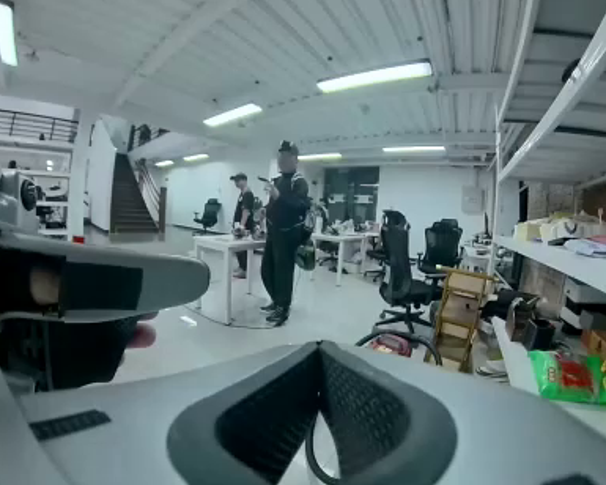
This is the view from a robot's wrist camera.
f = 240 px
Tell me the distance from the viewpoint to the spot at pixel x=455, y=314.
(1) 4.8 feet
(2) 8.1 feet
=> (1)
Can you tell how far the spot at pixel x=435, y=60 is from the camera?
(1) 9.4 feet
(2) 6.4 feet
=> (2)
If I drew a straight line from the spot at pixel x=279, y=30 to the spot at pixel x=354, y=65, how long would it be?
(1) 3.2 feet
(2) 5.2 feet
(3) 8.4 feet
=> (1)
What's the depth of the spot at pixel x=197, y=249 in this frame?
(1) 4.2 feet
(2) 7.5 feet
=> (2)
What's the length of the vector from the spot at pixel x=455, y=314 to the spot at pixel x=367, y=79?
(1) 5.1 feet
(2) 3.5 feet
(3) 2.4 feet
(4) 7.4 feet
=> (4)
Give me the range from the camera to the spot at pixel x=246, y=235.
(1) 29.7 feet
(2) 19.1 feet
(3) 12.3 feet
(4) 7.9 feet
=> (4)
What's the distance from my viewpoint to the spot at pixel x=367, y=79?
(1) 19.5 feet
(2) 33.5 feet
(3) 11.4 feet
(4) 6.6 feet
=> (4)
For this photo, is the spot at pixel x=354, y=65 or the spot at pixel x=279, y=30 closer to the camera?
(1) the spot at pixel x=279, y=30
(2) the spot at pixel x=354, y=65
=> (1)
